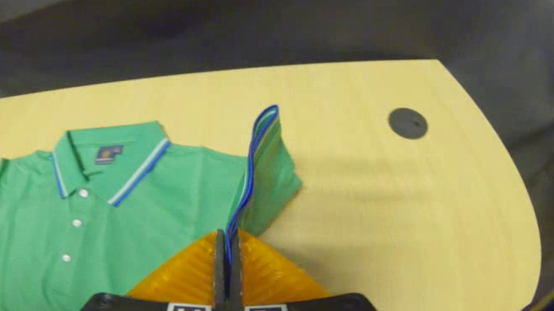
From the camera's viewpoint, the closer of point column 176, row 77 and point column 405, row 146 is point column 405, row 146.
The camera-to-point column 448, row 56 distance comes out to 38.2 centimetres.
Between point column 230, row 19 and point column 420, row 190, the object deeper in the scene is point column 230, row 19.
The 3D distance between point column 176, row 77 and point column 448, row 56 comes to 47.6 centimetres.
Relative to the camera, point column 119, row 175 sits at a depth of 25.5 centimetres.
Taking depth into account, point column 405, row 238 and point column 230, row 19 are 37.9 centimetres apart.
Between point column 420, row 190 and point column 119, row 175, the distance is 32.2 centimetres.
